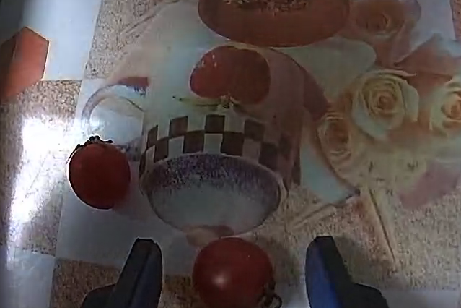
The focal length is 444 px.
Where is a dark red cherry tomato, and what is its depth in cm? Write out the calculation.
Location: (234, 274)
Edge pixels: (193, 284), (273, 268)
Span in pixels = sqrt((273 - 193)^2 + (284 - 268)^2) = 82 px
Real span ≈ 2.2 cm
Distance = focal length * real span / span in pixels = 444 * 2.2 / 82 = 11.9 cm
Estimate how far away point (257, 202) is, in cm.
13.4
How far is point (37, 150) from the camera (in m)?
0.152
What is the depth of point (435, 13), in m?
0.140
